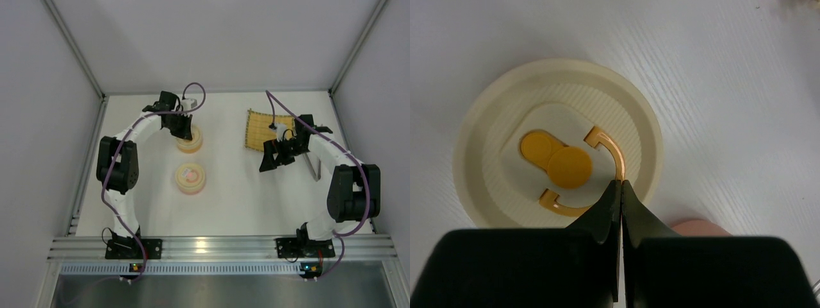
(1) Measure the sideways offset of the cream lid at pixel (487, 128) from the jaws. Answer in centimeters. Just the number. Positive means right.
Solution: -6.5
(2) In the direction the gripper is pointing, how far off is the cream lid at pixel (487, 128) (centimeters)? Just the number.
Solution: 0.5
